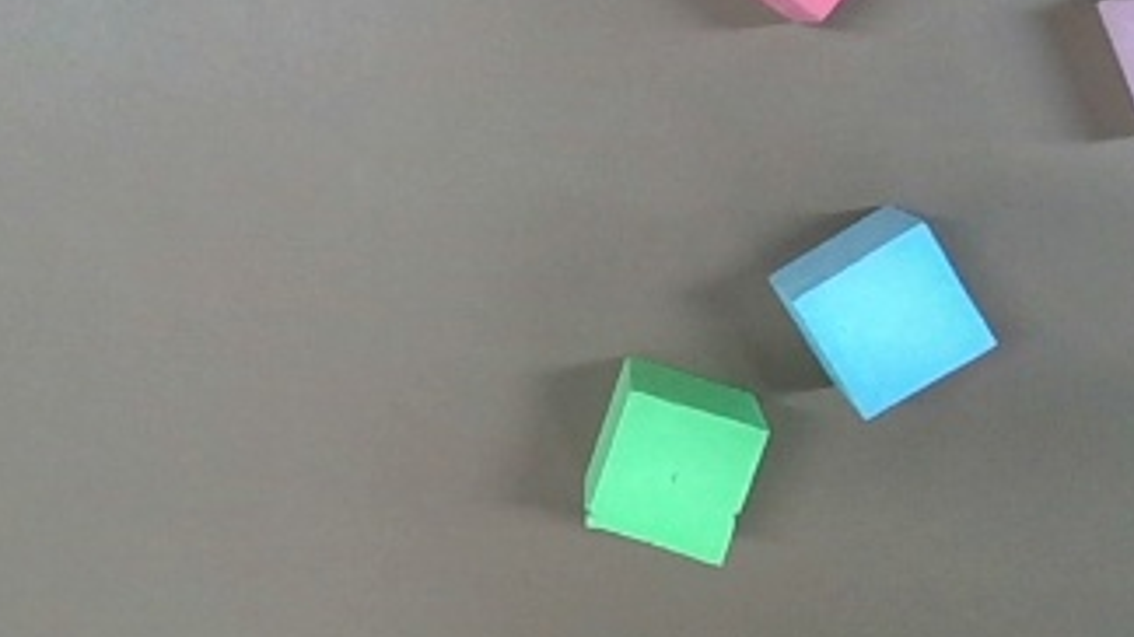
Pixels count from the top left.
If fog creeps into the image from the top edge, which of the green cube located at (680, 446) or the light blue cube located at (883, 306) is swallowed first?
Answer:
The light blue cube.
An arrow drawn on the photo from the green cube located at (680, 446) to the light blue cube located at (883, 306) points which way horizontally, right or left?
Answer:
Right.
Scanning the picture left to right like English text, which would you reach first, the light blue cube located at (883, 306) or the green cube located at (680, 446)?
Answer:
The green cube.
If the items were numbered upward starting from the bottom of the picture, which of the light blue cube located at (883, 306) or the green cube located at (680, 446) gets the smaller number?
Answer:
The green cube.
